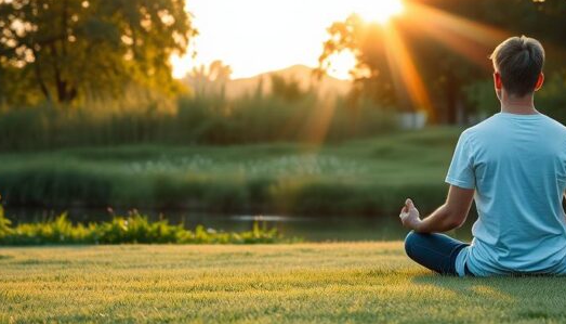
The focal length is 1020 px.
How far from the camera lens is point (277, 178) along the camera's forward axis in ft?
70.8

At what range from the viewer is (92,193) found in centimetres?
2231

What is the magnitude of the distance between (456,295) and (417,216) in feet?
3.21

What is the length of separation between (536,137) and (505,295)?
3.17 ft

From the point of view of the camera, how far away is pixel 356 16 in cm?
4086

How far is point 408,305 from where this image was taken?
14.4 feet

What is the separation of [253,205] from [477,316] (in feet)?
56.5

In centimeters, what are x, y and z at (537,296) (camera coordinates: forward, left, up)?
(462, -115, -61)

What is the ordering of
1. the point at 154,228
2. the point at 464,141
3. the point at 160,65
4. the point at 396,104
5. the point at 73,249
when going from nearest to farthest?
the point at 464,141, the point at 73,249, the point at 154,228, the point at 160,65, the point at 396,104

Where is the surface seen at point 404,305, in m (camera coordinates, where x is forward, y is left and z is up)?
(4.39, -0.52, -0.61)

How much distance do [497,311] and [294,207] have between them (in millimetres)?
16814

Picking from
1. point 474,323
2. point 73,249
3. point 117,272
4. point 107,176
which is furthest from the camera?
point 107,176

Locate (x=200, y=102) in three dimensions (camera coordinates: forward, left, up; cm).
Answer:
(3146, 252, 183)

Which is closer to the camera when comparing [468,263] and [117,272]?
[468,263]

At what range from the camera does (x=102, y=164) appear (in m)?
25.2

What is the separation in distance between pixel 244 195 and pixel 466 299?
16.8 m

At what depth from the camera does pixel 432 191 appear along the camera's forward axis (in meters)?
20.6

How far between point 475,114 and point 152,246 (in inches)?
1321

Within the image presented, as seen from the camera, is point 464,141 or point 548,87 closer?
point 464,141

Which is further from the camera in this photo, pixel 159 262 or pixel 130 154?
pixel 130 154

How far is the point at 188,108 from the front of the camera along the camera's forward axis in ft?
102

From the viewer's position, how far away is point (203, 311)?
14.4ft

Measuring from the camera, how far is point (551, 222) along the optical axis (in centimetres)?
537
